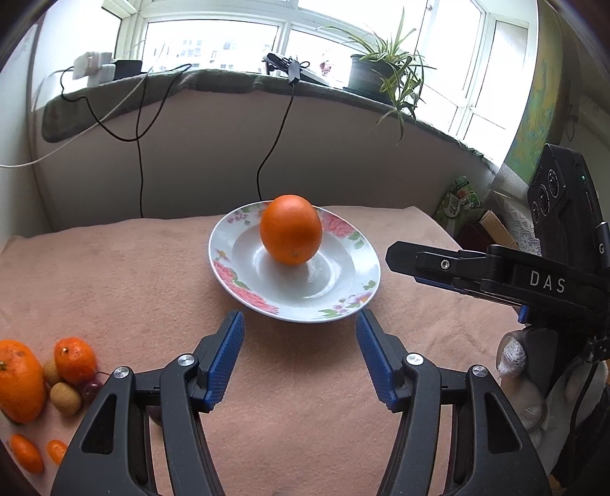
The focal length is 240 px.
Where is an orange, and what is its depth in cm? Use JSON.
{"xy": [290, 230], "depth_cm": 21.3}
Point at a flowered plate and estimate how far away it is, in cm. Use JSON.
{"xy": [363, 276], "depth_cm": 23.9}
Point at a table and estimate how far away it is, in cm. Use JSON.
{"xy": [133, 275], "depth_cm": 19.9}
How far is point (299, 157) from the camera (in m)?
0.441
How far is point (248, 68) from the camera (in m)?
0.858
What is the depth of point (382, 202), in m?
0.627
